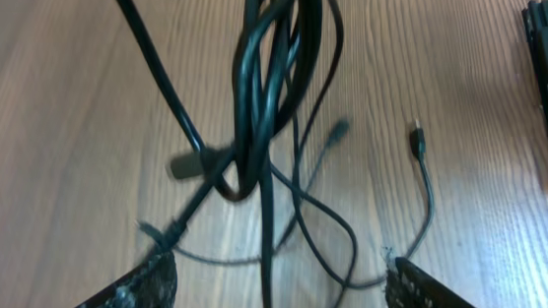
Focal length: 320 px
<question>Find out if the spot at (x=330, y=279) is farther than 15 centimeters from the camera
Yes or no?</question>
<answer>Yes</answer>
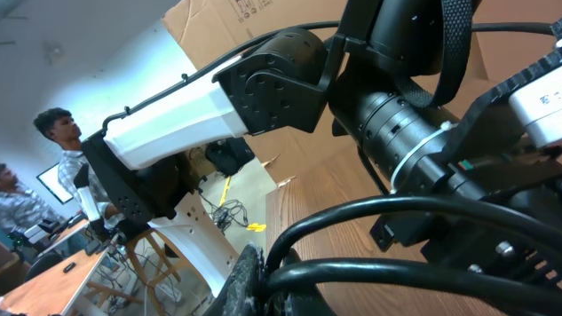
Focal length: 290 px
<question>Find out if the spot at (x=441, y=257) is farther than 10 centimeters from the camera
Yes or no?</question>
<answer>Yes</answer>
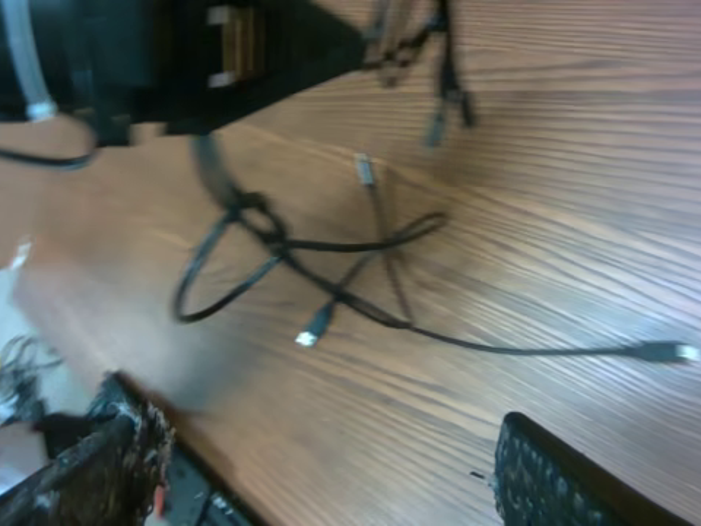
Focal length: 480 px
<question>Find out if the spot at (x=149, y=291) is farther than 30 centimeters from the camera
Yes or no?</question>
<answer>Yes</answer>
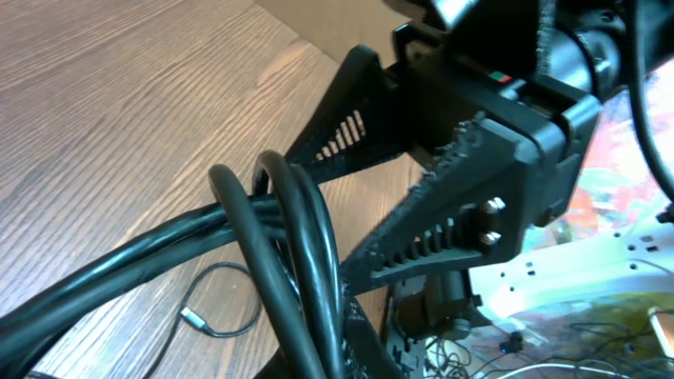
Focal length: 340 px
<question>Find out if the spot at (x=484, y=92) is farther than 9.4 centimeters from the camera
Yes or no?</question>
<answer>Yes</answer>
